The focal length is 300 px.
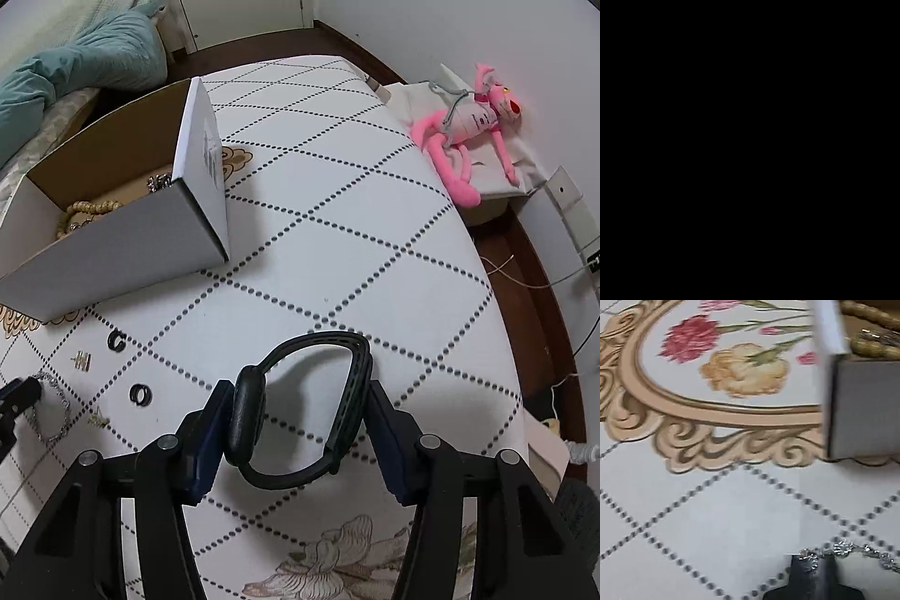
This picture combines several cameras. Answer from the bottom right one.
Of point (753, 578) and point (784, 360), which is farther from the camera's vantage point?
point (784, 360)

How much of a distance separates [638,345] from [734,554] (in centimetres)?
17.3

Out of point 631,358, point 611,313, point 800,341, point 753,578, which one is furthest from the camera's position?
point 611,313

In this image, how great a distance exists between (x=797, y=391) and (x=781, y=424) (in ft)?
0.077

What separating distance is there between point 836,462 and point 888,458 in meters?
0.027

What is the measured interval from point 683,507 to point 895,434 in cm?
10.7

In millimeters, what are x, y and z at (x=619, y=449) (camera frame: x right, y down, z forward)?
(-81, -2, 173)

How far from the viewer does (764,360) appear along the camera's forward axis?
7.09 inches

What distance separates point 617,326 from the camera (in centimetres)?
23.6

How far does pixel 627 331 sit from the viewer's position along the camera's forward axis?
0.228 metres

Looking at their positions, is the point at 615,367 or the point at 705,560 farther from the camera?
the point at 615,367

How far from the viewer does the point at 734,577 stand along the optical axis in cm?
12.8

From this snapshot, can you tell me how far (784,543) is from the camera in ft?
0.428

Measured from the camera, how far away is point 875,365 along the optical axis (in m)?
0.081

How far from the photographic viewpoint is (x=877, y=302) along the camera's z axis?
0.179 meters

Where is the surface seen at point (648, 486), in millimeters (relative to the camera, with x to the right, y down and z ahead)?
(-56, 19, 157)

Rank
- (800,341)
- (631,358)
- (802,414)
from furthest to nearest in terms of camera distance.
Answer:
(631,358), (800,341), (802,414)

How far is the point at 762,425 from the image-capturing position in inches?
6.29

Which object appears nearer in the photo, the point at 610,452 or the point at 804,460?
the point at 804,460

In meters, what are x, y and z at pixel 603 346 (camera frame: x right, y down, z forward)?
(-0.129, -0.090, 0.227)

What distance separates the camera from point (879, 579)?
0.375 ft

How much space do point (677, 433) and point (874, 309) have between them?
0.147 meters

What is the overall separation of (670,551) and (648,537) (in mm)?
15
